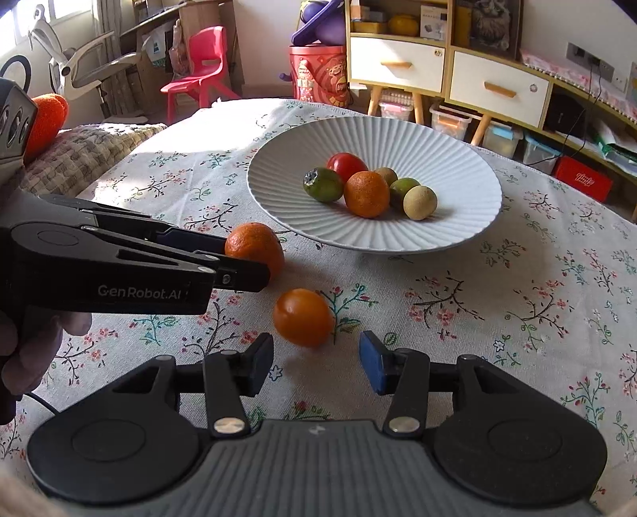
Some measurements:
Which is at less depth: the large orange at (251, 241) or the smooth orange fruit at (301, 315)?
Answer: the smooth orange fruit
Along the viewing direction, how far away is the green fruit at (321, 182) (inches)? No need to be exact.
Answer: 8 inches
